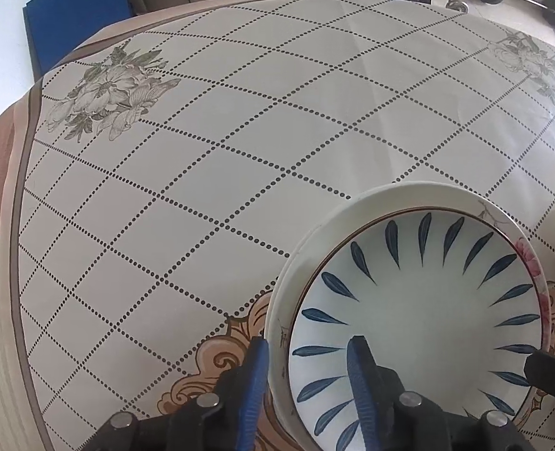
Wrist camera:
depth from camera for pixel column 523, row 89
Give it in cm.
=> 22.3 cm.
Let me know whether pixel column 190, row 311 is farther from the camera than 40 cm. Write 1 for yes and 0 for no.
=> 0
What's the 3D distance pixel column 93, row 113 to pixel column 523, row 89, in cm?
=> 48.1 cm.
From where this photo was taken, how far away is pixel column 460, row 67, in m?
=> 0.232 m.
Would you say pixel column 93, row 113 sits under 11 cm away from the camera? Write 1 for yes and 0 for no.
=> 0
